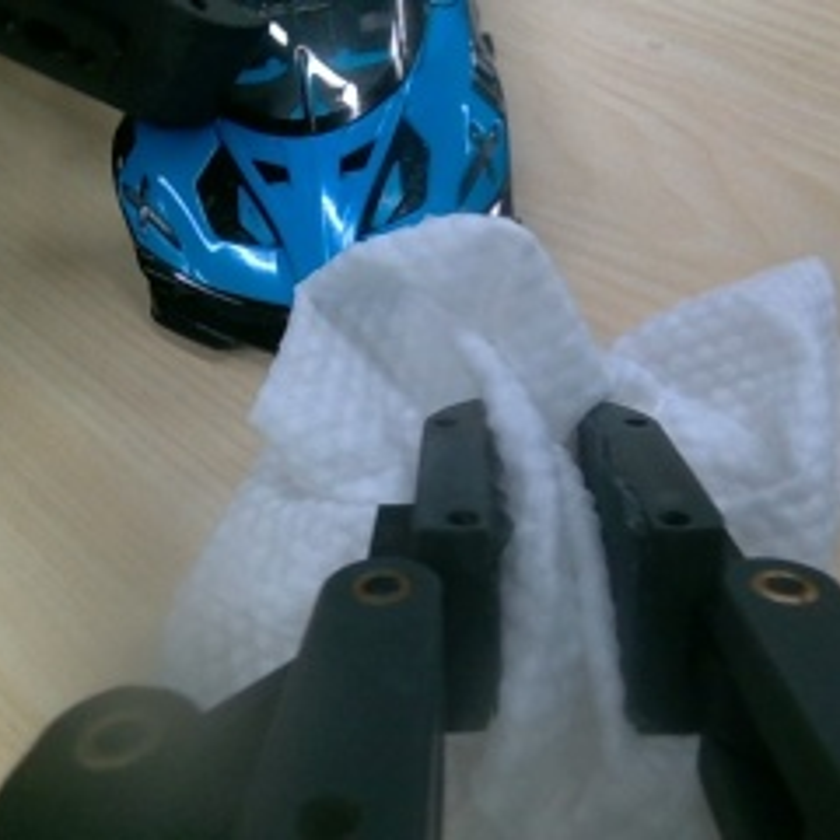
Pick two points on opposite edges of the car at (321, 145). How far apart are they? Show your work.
Actual span: about 6.9 cm
Edges: (137, 252), (492, 48)
Apparent span = sqrt((492 - 137)^2 + (252 - 48)^2) = 409 px
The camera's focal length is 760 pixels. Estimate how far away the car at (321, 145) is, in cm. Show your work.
Distance = focal length * actual span / apparent span = 760 * 6.9 / 409 = 12.8 cm
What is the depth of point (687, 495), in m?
0.07
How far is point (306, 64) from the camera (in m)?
0.13
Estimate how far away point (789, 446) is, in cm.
9.3
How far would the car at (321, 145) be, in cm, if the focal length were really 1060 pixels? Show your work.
Distance = focal length * actual span / apparent span = 1060 * 6.9 / 409 = 17.9 cm
